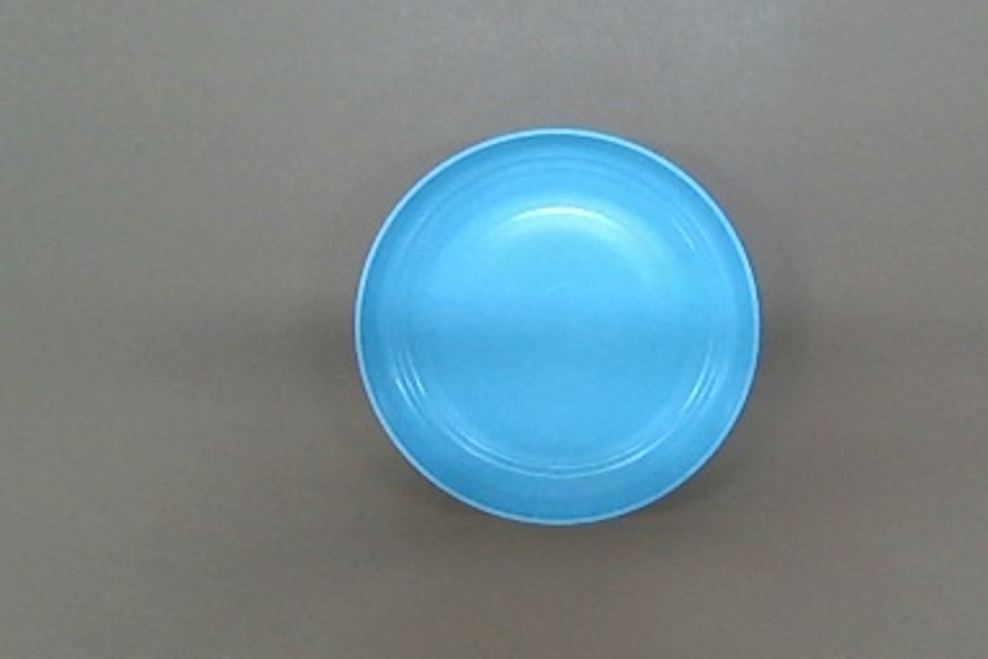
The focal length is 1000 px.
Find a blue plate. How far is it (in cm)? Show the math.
Pixel: (559, 294)
Opposite edges: (356, 326), (757, 326)
Apparent size = 757 - 356 = 401 px
Actual size ≈ 19.6 cm
Distance from the camera = focal length · actual size / apparent size = 1000 · 19.6 / 401 = 48.9 cm
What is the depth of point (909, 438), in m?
0.527
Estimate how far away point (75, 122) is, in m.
0.488
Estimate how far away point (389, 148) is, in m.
0.494
